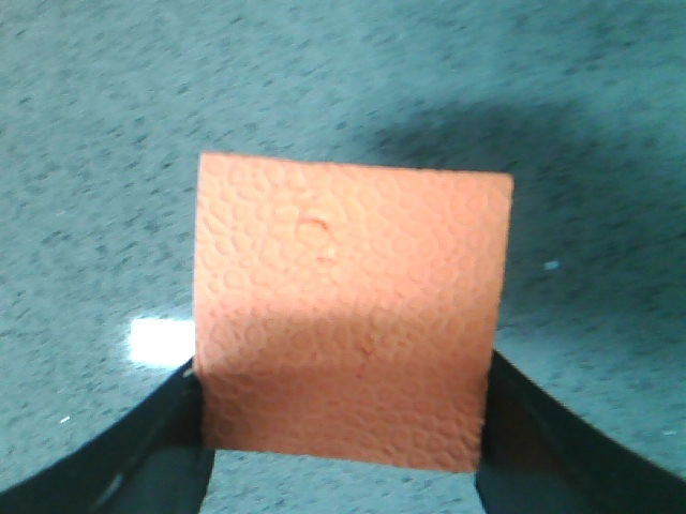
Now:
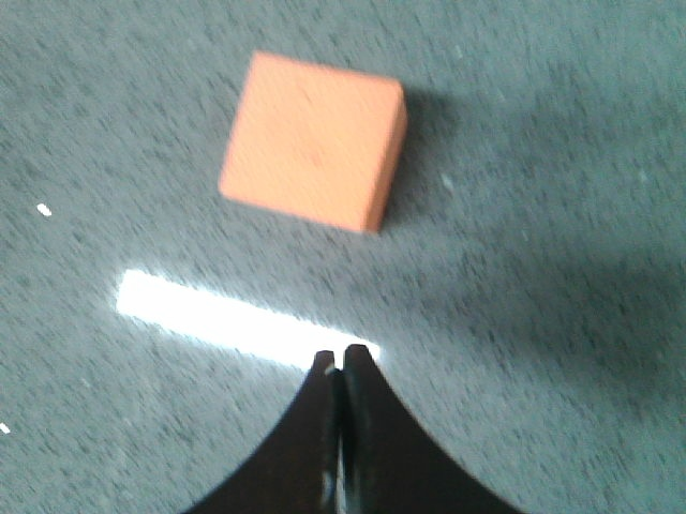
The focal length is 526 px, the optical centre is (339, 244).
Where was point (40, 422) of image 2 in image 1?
out of view
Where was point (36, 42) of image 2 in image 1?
out of view
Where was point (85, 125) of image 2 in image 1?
out of view
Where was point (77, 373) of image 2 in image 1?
out of view
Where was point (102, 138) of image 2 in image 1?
out of view
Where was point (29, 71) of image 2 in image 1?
out of view
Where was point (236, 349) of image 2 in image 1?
out of view
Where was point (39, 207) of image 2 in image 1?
out of view
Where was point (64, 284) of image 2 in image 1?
out of view
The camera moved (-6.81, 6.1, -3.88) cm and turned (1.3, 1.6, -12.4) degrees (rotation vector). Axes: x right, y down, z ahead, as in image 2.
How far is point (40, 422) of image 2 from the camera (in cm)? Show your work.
Match in image 1: out of view, so can't triangulate
Depth ≈ 28.5 cm
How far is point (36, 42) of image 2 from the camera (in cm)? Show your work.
Match in image 1: out of view, so can't triangulate
Depth ≈ 29.1 cm
